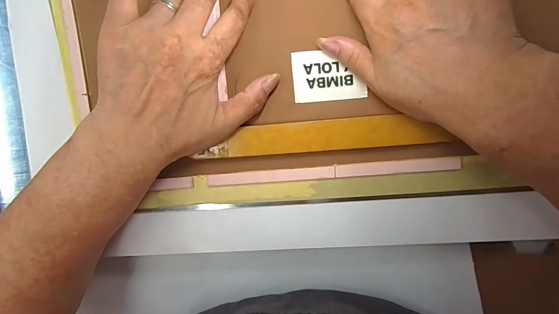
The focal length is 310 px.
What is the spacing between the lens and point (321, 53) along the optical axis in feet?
0.82

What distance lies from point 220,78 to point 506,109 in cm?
19.9

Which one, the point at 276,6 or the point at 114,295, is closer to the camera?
the point at 276,6

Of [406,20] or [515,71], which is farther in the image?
[406,20]

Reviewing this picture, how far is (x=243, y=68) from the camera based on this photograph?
25.6 centimetres

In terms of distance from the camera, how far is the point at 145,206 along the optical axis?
273mm

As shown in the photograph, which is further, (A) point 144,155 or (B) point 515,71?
(A) point 144,155

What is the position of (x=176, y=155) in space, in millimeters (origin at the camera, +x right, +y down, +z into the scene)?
(-78, -1, 233)

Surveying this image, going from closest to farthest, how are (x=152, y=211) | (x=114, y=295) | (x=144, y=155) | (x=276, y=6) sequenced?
(x=144, y=155)
(x=276, y=6)
(x=152, y=211)
(x=114, y=295)

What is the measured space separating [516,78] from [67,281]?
0.33 m

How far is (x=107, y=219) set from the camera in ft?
0.72

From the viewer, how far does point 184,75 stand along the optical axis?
0.683 feet

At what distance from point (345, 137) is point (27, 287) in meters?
0.25

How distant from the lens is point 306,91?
0.25m

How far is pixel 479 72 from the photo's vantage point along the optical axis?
6.98 inches

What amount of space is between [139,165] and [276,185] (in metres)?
0.11

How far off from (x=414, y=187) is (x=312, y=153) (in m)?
0.09

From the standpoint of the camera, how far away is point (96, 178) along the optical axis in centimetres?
20.4

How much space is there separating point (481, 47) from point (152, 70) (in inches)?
7.84

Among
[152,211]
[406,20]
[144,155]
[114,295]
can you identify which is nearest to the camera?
[406,20]

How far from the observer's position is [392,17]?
19.6 centimetres

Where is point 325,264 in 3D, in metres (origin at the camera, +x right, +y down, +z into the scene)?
(0.043, 0.102, 0.291)

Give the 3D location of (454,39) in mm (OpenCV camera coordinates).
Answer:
(103, -69, 181)
